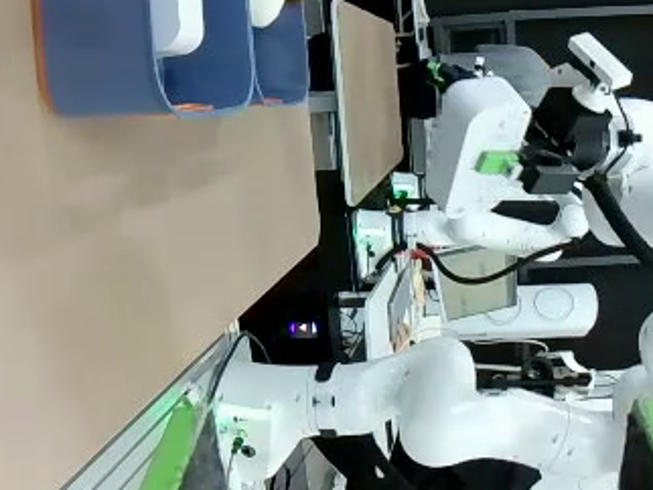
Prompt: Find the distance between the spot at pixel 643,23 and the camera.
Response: It's about 415 centimeters away.

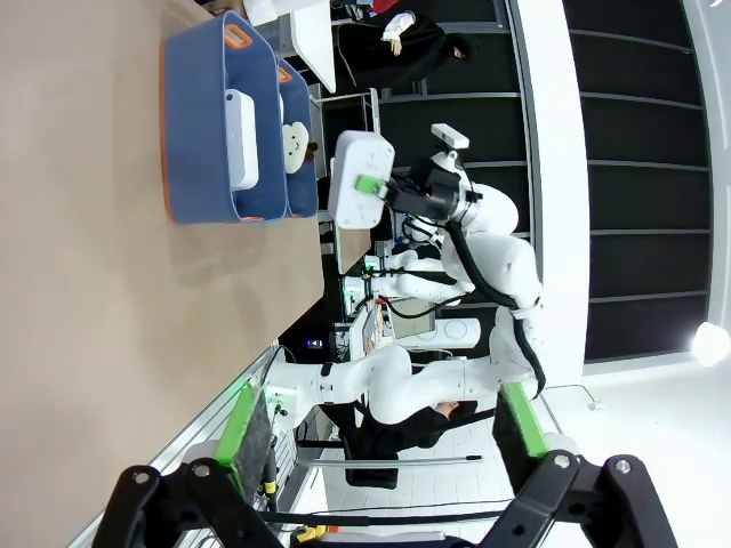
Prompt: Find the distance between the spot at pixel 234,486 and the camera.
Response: It's about 9 centimeters away.

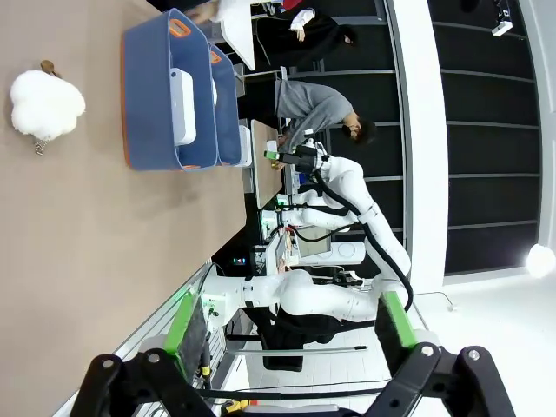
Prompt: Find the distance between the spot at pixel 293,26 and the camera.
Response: It's about 237 centimeters away.

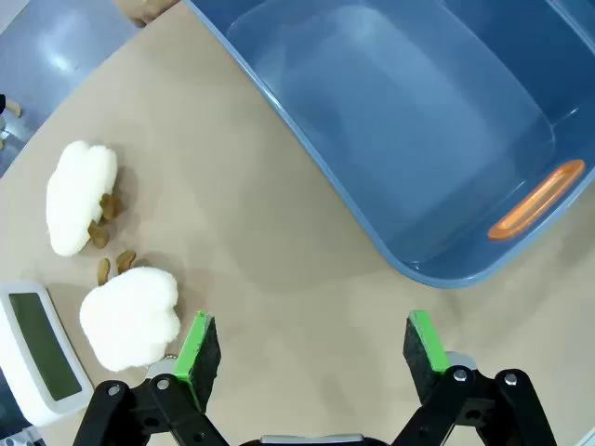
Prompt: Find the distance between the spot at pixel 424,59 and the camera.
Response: It's about 24 centimeters away.

